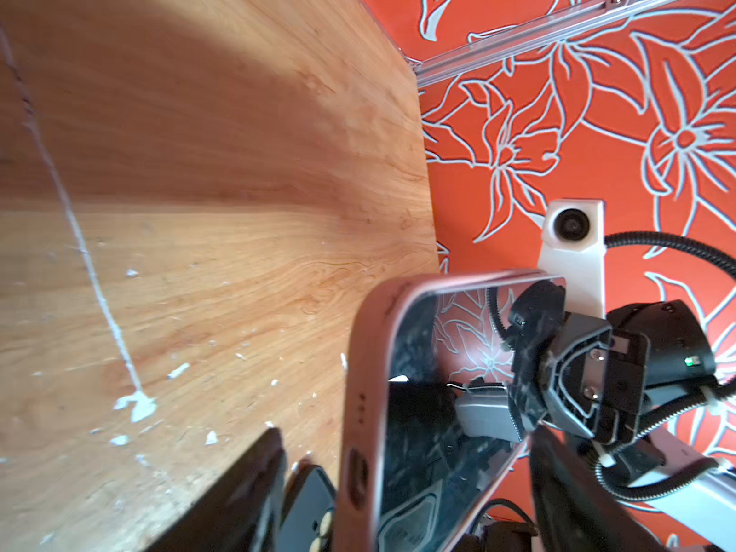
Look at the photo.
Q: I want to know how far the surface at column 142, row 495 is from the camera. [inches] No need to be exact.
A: approximately 6 in
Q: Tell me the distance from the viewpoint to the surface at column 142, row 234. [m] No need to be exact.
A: approximately 0.17 m
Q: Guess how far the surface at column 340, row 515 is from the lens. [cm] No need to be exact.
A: approximately 8 cm
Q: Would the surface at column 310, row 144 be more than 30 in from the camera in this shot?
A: nope
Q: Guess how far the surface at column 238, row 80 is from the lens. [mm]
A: approximately 228 mm
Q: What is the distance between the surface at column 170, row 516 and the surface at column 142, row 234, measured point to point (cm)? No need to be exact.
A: approximately 13 cm
